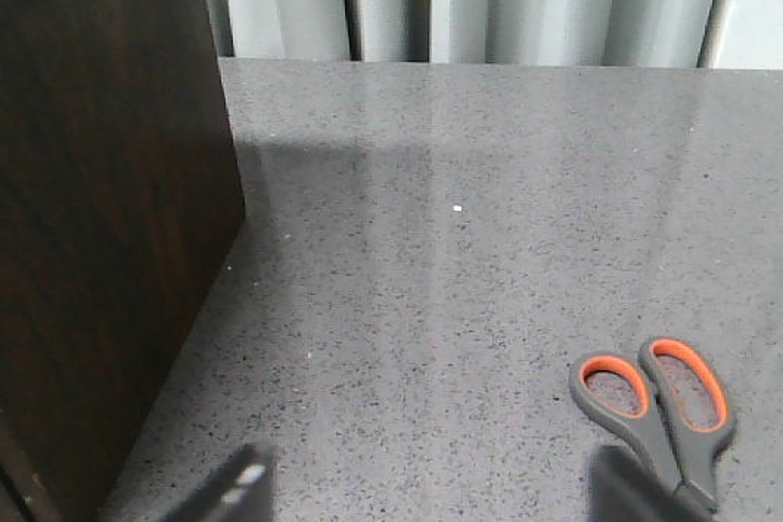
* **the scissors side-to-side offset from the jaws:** Right by 11.5 cm.
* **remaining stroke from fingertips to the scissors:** 19.4 cm.
